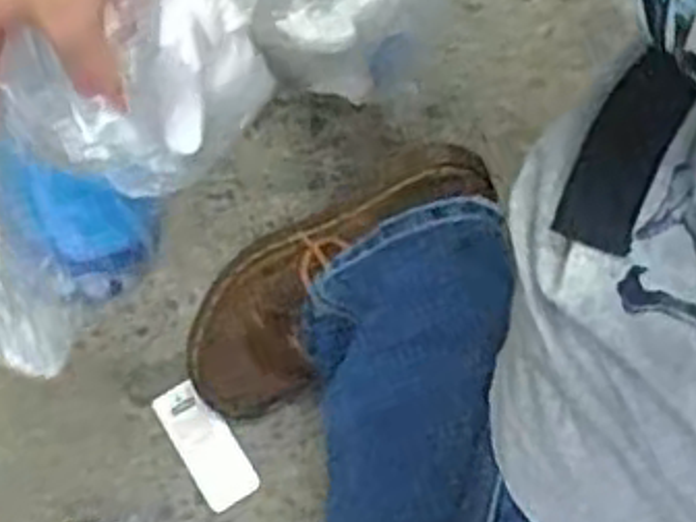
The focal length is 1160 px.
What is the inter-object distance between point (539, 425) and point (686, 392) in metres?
0.065

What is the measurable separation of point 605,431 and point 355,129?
0.467 metres

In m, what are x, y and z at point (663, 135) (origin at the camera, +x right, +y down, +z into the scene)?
(0.124, -0.049, 0.457)

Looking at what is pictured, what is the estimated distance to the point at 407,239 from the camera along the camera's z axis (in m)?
0.707

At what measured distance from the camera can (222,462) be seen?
822 mm

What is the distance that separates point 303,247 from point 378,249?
0.068 m

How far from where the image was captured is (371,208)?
0.748m

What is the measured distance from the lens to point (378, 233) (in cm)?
72.2

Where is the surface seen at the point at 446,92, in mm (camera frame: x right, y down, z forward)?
(76, -130, 893)

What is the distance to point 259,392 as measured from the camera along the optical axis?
0.781 metres

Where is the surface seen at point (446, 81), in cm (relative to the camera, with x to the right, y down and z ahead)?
(7.6, -13.9, 89.3)

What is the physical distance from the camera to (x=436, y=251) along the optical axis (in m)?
0.695

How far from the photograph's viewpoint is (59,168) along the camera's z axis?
1.534 feet

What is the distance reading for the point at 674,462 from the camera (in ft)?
1.487

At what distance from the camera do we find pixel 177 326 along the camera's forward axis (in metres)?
0.846

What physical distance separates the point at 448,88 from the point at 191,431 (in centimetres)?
32.5

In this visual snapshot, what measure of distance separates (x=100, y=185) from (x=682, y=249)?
9.35 inches
